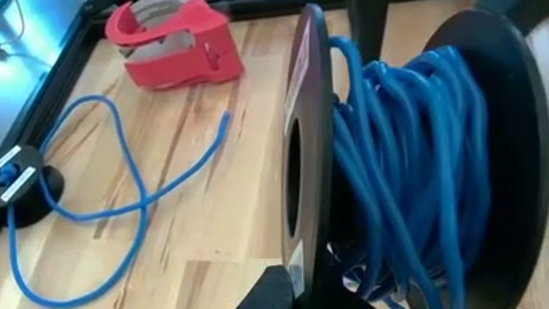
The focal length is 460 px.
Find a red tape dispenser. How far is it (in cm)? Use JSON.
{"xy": [169, 31], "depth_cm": 40.2}
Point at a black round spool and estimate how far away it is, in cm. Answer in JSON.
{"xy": [480, 33], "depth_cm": 11.0}
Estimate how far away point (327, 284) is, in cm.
8.6
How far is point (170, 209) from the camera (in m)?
0.367
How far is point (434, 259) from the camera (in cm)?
10.6
